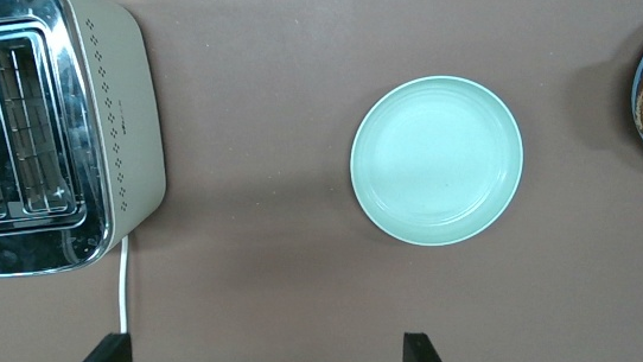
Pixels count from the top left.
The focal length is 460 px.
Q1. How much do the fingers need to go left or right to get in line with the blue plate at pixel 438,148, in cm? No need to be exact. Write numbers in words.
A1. Eighteen centimetres right.

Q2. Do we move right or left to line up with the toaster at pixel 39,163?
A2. Left.

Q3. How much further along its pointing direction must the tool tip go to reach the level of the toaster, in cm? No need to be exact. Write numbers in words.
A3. Twenty-four centimetres.

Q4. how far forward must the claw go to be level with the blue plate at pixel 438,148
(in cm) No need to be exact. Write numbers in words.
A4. Thirty-eight centimetres.

